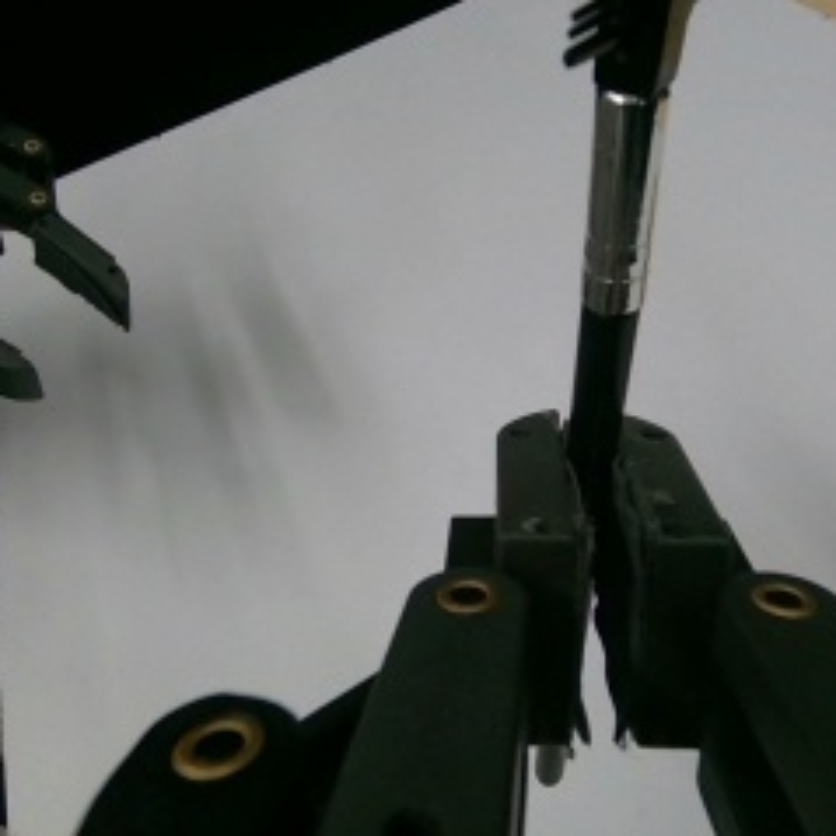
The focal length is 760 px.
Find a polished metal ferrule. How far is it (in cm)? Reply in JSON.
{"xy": [631, 117], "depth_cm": 6.9}
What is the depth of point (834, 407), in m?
0.278
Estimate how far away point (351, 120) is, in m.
0.469
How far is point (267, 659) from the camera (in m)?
0.267
